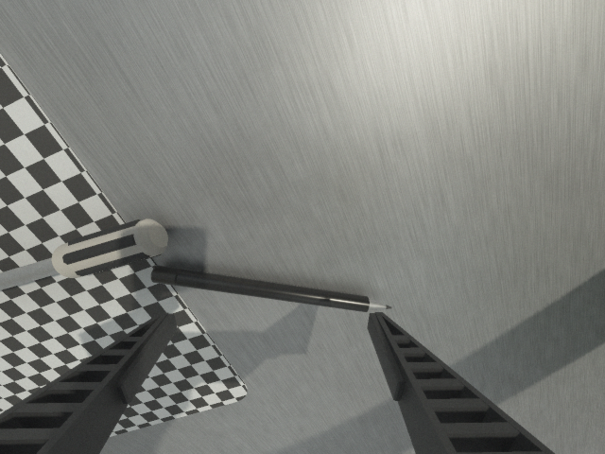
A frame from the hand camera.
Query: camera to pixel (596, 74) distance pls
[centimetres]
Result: 9.8 cm
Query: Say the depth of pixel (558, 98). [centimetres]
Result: 10.2 cm
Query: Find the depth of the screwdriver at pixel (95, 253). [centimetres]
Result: 10.2 cm
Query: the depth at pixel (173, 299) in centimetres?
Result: 13.7 cm
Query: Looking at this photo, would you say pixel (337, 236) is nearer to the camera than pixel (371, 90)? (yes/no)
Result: No
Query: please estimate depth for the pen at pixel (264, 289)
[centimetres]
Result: 12.6 cm
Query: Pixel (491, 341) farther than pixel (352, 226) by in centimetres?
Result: 3.7 cm
